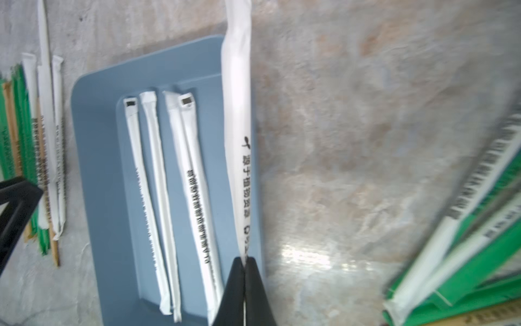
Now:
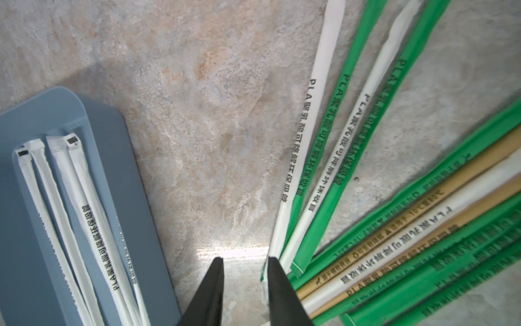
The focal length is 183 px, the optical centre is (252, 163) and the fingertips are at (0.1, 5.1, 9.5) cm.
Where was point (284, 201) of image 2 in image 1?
[455, 219]
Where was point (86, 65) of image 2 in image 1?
[222, 20]
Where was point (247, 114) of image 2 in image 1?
[419, 106]
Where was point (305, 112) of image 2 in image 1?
out of view
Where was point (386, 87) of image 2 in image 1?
out of view
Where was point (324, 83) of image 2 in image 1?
out of view
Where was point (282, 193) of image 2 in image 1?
[448, 208]
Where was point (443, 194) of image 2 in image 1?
out of view
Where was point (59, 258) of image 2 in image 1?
[147, 216]
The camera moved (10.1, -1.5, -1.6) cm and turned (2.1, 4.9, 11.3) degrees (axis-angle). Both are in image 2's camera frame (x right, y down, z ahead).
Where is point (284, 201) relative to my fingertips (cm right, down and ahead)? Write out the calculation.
Match in image 1: (455, 219)
Lens distortion: small
With the camera's turn undone = (455, 219) rotated by (-2.1, -4.9, -11.3) degrees = (431, 185)
Parallax in x = 431 - 284 = 147 px
Pixels from centre = 431 - 252 = 179 px
Depth = (focal length * move right - pixels from centre * move ahead) / parallax = (183 * 10.1 - 179 * (-1.6)) / 147 = (1848.3 - (-286.4)) / 147 = 2134.7 / 147 = 14.5 cm
Right of the camera = (x - centre x) * depth / focal length = (284 - 252) * 14.5 / 183 = 2.5 cm
Down from the camera = (y - centre y) * depth / focal length = (201 - 163) * 14.5 / 183 = 3.0 cm
From the fingertips = (right, down, depth) - fingertips = (2.5, 3.0, 14.5) - (0.1, 5.1, 9.5) = (2.4, -2.1, 5.0) cm
If I closed now, would that point be between the fingertips? no
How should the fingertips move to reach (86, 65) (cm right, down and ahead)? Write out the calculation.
Match in image 1: (222, 20)
Lens distortion: small
With the camera's turn undone = (222, 20) rotated by (-2.1, -4.9, -11.3) degrees = (180, 37)
Parallax in x = 180 - 86 = 94 px
Pixels from centre = 180 - 252 = -72 px
Depth = (focal length * move right - pixels from centre * move ahead) / parallax = (183 * 10.1 - (-72) * (-1.6)) / 94 = (1848.3 - 115.2) / 94 = 1733.1 / 94 = 18.4 cm
Right of the camera ~ -16.7 cm
Down from the camera ~ -9.2 cm
From the fingertips = (right, down, depth) - fingertips = (-16.7, -9.2, 18.4) - (0.1, 5.1, 9.5) = (-16.8, -14.3, 8.9) cm
If I closed now, would that point be between the fingertips? no
